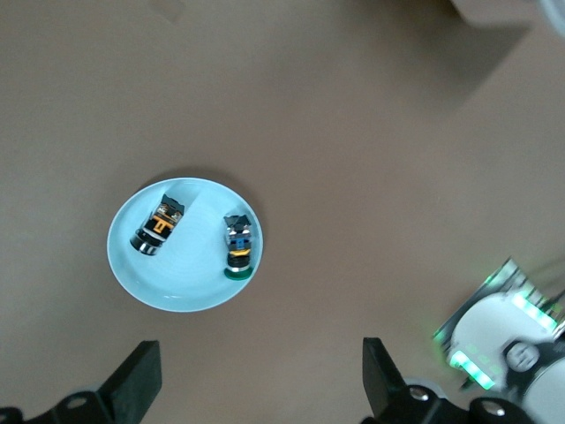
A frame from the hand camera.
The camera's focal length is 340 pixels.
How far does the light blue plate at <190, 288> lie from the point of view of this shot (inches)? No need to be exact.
18

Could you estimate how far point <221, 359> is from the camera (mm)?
524

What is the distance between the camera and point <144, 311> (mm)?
461

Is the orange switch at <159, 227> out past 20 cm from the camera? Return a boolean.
True

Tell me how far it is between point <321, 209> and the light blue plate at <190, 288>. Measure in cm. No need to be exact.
21

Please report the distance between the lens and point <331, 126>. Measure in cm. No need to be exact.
43

